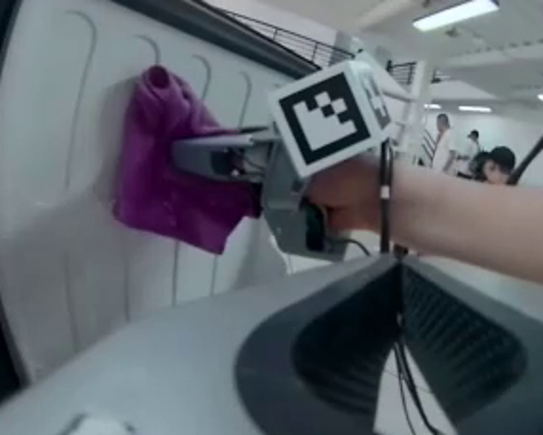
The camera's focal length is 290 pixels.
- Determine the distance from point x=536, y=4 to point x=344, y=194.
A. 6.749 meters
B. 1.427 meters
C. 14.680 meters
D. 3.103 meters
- D
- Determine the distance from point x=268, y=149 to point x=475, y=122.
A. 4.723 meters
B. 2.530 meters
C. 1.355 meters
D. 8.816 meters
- A
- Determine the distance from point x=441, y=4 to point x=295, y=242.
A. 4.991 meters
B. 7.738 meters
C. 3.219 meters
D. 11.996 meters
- C
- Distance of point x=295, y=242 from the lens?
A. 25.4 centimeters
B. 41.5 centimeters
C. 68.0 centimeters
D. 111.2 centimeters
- A
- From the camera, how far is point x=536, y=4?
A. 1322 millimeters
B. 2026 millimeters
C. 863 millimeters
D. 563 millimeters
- A
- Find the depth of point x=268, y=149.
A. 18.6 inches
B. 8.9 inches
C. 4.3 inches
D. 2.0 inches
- B
